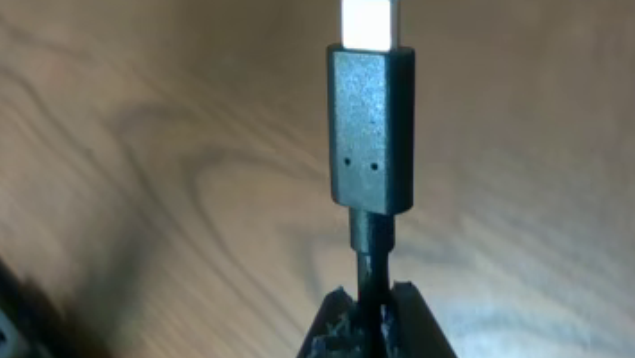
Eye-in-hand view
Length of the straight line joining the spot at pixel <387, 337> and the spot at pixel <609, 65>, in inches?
9.2 inches
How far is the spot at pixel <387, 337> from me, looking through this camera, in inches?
3.0 inches
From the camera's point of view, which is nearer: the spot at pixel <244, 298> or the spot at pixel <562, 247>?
The spot at pixel <562, 247>
